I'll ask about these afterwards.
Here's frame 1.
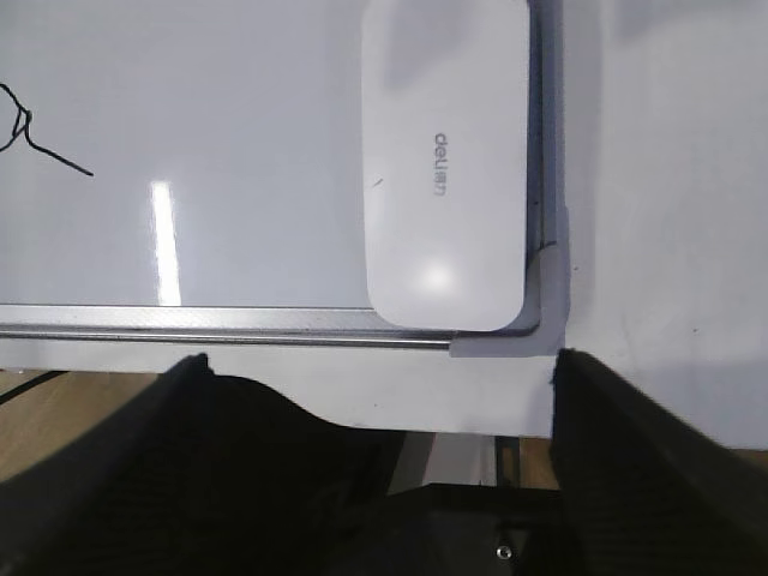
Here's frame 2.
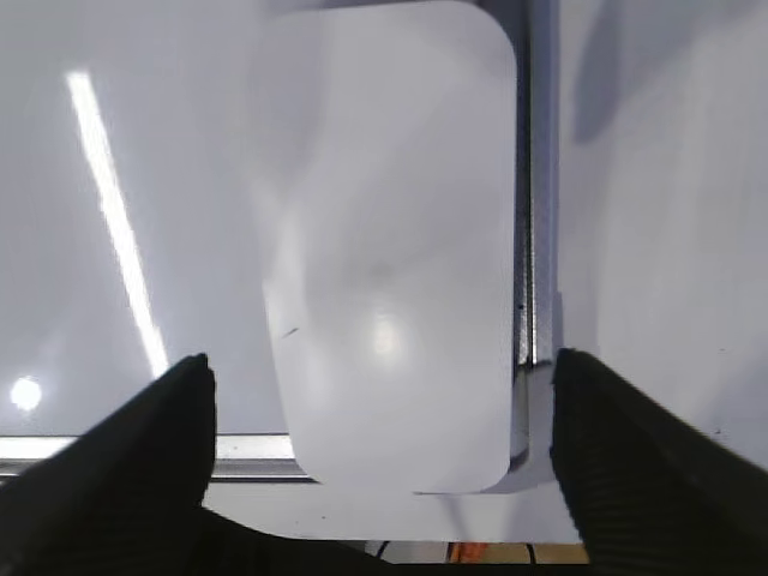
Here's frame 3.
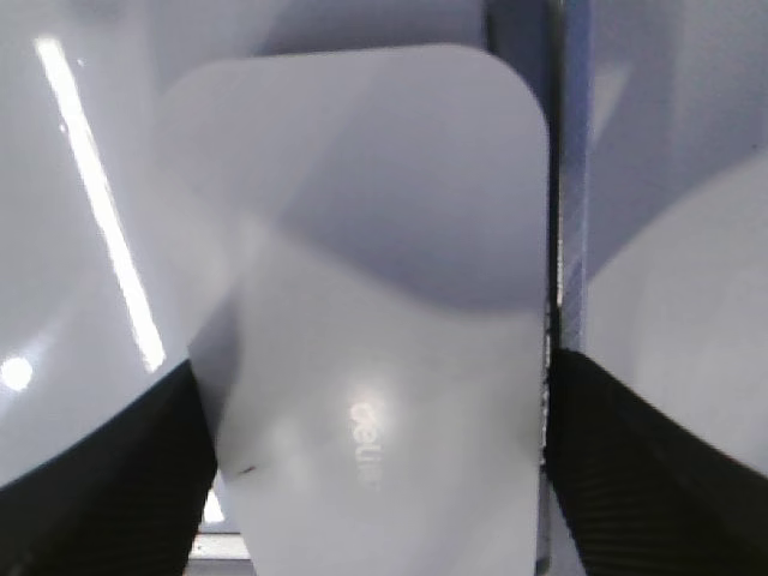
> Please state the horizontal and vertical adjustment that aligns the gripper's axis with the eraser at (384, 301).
0.0 cm to the right and 3.0 cm up in the tool frame.
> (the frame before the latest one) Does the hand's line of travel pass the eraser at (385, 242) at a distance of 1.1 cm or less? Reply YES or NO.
NO
